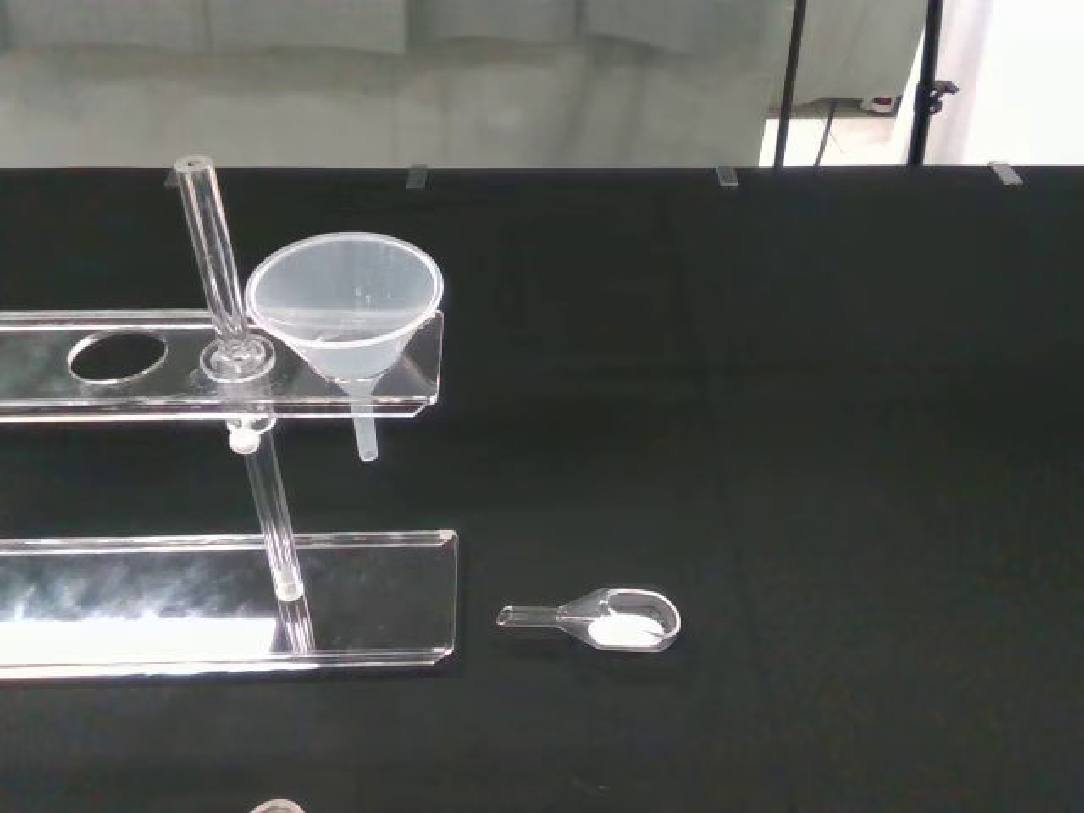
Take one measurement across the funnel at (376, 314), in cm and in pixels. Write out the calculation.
Real size ≈ 7.6 cm
Edge pixels: (311, 366), (437, 267)
Size in pixels = √((437 − 311)² + (366 − 267)²) = 160 px
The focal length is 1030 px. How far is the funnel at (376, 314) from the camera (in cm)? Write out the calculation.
Depth = focal length × real size ÷ size in pixels = 1030 × 7.6 ÷ 160 = 48.9 cm
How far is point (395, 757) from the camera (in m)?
0.548
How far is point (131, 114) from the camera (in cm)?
132.6
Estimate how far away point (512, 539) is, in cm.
66.6
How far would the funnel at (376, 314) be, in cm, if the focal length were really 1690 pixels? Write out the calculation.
Depth = focal length × real size ÷ size in pixels = 1690 × 7.6 ÷ 160 = 80.3 cm
